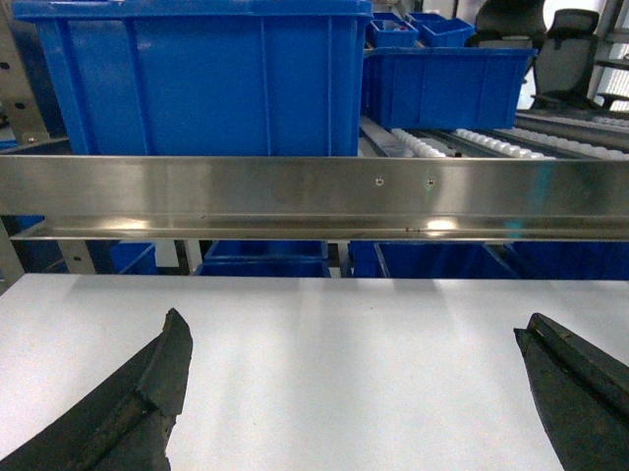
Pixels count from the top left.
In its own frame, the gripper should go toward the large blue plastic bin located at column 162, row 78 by seventeen centimetres left and one centimetre up.
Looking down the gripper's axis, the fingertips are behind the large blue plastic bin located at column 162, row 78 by thirty-seven centimetres.
